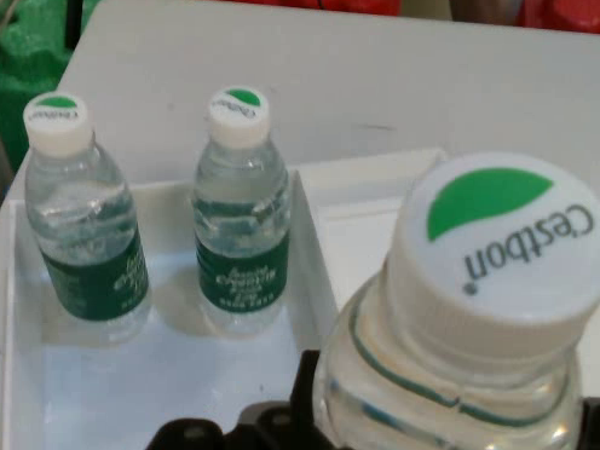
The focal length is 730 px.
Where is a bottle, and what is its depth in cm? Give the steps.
Pixel: (241, 203)
Edge pixels: (194, 210), (289, 210)
Span in pixels = 289 - 194 = 95 px
Real span ~ 5.5 cm
Depth = focal length * real span / span in pixels = 730 * 5.5 / 95 = 42.3 cm
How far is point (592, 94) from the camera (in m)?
0.671
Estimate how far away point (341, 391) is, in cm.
14.5
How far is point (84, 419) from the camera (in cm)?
46.7
